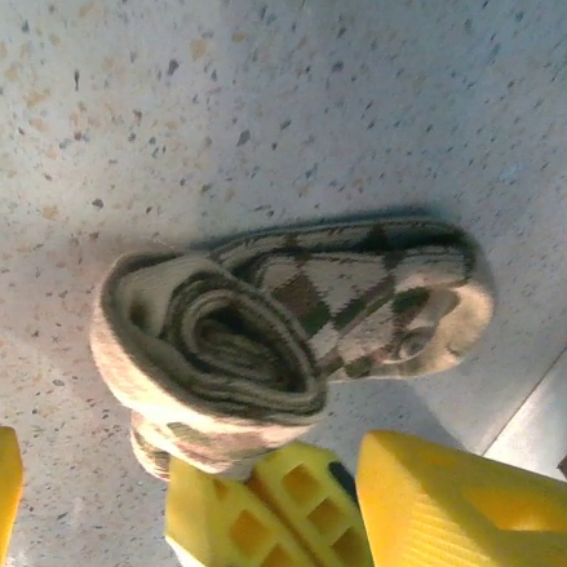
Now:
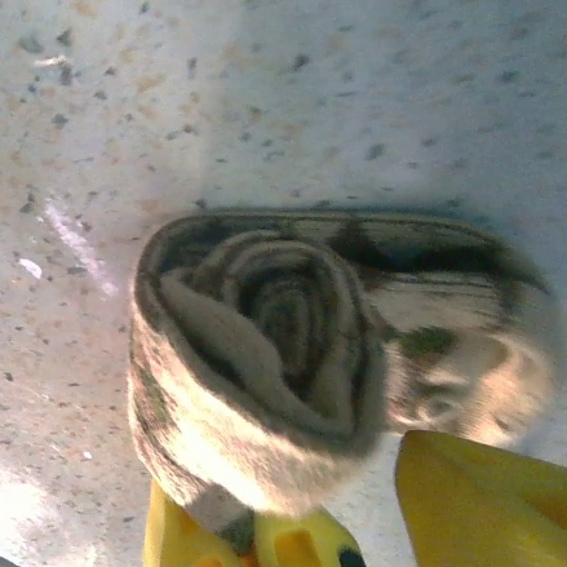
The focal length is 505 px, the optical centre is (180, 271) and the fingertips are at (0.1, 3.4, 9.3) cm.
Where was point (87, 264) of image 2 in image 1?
out of view
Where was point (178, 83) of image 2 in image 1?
[65, 95]
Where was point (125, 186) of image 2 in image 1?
[24, 197]
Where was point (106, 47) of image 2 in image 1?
out of view
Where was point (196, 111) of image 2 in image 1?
[85, 119]
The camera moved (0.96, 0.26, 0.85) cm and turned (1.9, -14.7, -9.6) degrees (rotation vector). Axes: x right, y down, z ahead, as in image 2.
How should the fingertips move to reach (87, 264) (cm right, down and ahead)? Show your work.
Same point in image 1: out of view, so can't triangulate
Depth ≈ 12.3 cm
Right of the camera = (x - centre x) × depth / focal length = (87 - 180) × 12.3 / 505 = -2.3 cm
Down from the camera = (y - centre y) × depth / focal length = (264 - 271) × 12.3 / 505 = -0.2 cm
Offset = (right, down, depth) - fingertips = (-2.3, -0.2, 12.3) - (0.1, 3.4, 9.3) = (-2.4, -3.6, 3.0) cm
Between the fingers? no
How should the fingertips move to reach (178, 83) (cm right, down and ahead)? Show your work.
Same point in image 1: (65, 95)
Lens distortion: small
With the camera's turn undone = (65, 95) rotated by (-1.9, 14.7, 9.6) degrees = (225, 111)
Disparity in x = 225 - 178 = 47 px
Pixels from centre = 225 - 180 = 45 px
Depth = (focal length × move right - pixels from centre × move ahead) / disparity = (505 × 0.96 - 45 × 0.85) / 47 = (484.8 - 38.25) / 47 = 446.55 / 47 = 9.5 cm
Right of the camera = (x - centre x) × depth / focal length = (178 - 180) × 9.5 / 505 = 0.0 cm
Down from the camera = (y - centre y) × depth / focal length = (83 - 271) × 9.5 / 505 = -3.5 cm
Offset = (right, down, depth) - fingertips = (0.0, -3.5, 9.5) - (0.1, 3.4, 9.3) = (-0.1, -6.9, 0.2) cm
Between the fingers? no
